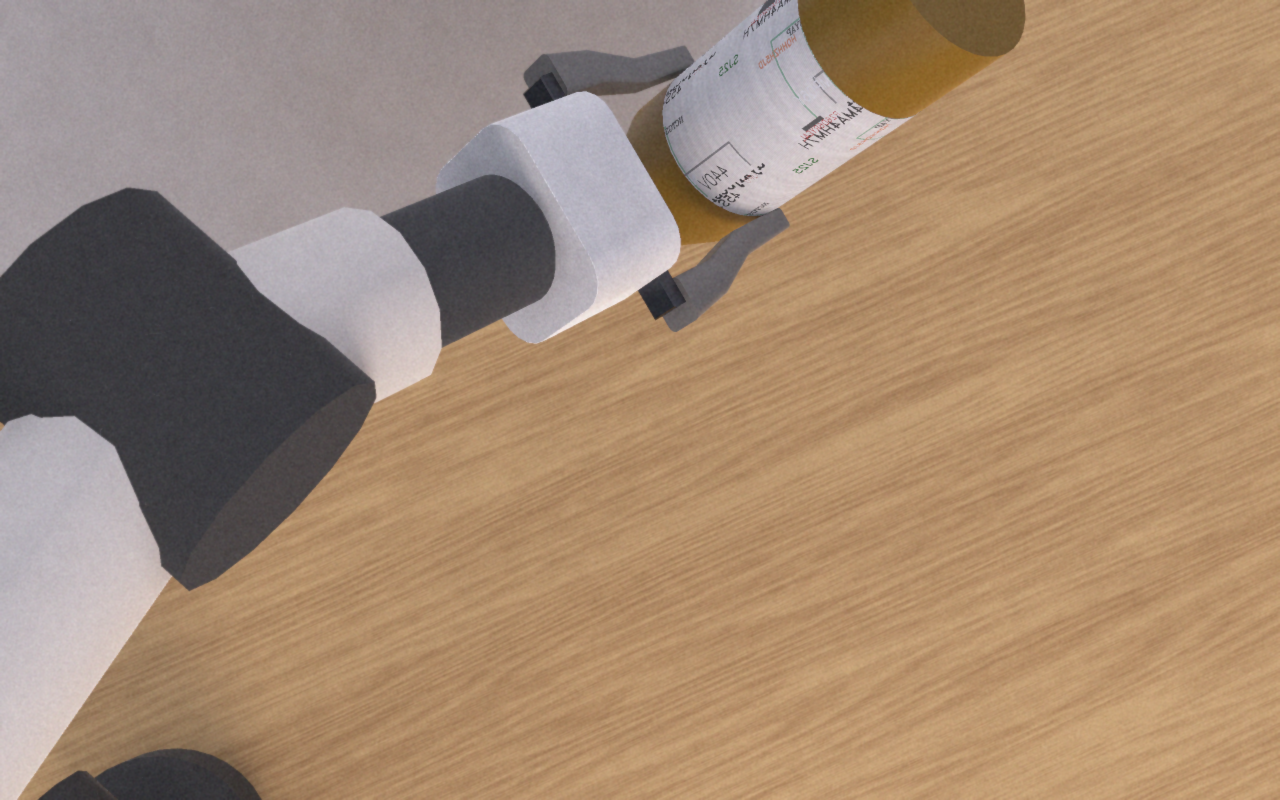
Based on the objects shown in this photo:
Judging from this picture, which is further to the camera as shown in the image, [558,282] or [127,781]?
[127,781]

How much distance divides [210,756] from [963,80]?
0.47 metres

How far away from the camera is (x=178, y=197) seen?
54.54 inches

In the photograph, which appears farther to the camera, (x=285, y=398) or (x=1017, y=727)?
(x=1017, y=727)

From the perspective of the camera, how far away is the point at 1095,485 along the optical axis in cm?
71.9

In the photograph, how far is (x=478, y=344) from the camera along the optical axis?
726 mm

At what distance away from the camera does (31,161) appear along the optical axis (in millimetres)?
1389

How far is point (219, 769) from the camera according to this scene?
0.69 m

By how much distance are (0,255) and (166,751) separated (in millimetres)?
836

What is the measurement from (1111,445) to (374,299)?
438 mm

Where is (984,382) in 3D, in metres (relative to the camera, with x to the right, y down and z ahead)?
(0.167, -0.008, 0.724)

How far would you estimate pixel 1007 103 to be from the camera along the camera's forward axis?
0.74 metres

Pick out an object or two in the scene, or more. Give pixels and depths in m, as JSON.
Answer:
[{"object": "bottle", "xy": [805, 98], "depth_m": 0.480}]

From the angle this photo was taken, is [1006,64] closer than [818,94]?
No

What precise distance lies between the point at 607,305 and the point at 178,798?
1.106 feet

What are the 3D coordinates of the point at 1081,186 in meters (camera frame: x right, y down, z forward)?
(0.217, -0.105, 0.734)

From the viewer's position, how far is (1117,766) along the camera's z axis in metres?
0.71

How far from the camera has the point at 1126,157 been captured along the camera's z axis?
0.73 m
